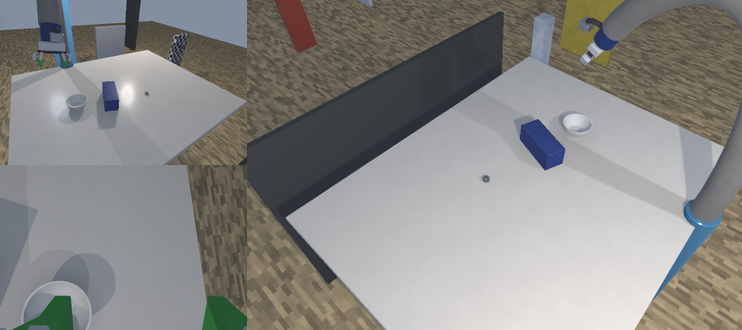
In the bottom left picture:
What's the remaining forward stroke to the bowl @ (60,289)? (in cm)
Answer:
18.1 cm ahead.
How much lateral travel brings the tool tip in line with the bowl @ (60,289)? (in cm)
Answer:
It's 9.7 cm left.
